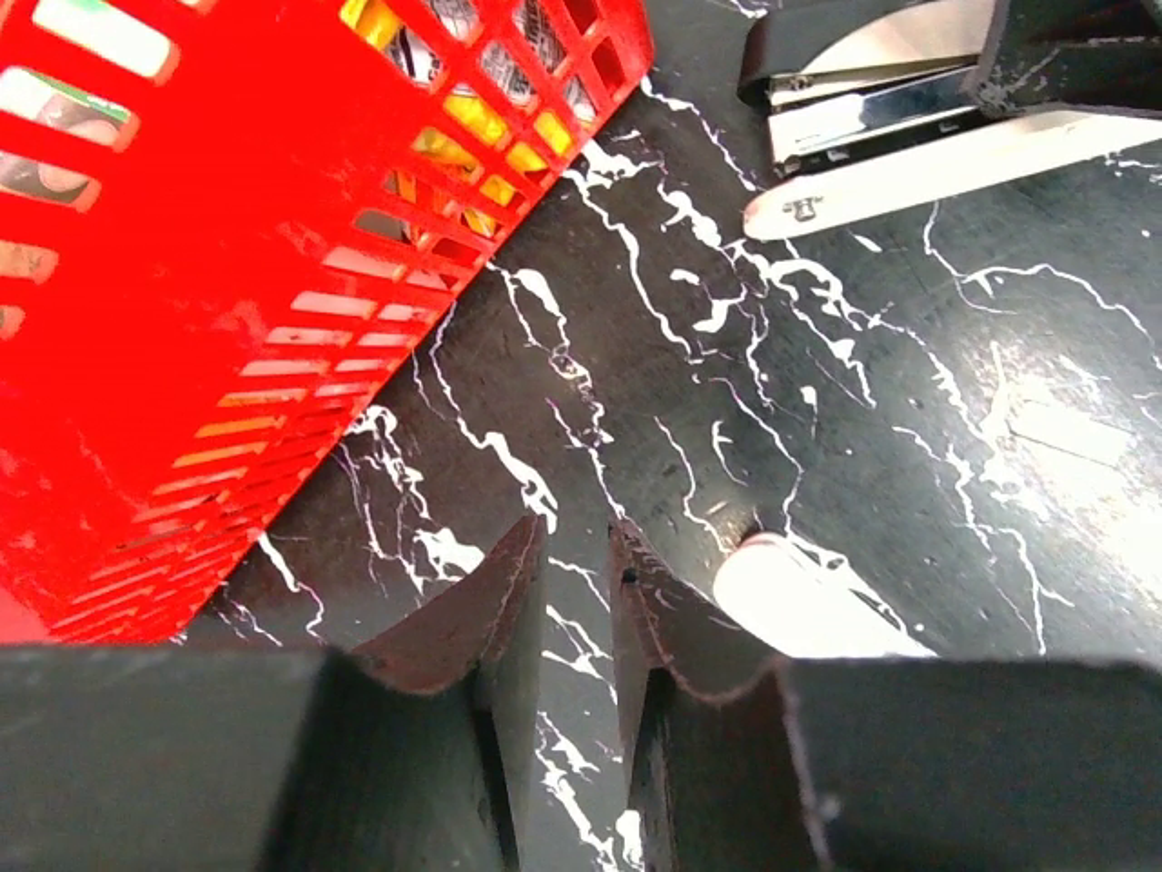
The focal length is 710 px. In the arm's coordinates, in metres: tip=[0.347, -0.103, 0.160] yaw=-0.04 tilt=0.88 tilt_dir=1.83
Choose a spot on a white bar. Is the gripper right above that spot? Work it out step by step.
White bar: at (797, 609)
Where the gripper would land: (702, 479)
Offset right in the picture ~ 0.041 m
Offset up in the picture ~ -0.039 m
Picture right, in the arm's axes = (cos(yaw), sin(yaw)) = (cos(-0.04), sin(-0.04)) = (0.999, -0.040)
Picture up, in the arm's axes = (-sin(yaw), cos(yaw)) = (0.040, 0.999)
Move = offset right * picture right + offset up * picture up = 0.041 * (0.999, -0.040) + (-0.039) * (0.040, 0.999) = (0.039, -0.041) m
New position = tip + move = (0.347, -0.103) + (0.039, -0.041) = (0.386, -0.144) m
Distance to move = sqrt(0.039**2 + (-0.041)**2) = 0.057 m
Lined up (within 0.02 m)? 0.057 >= 0.02, so no
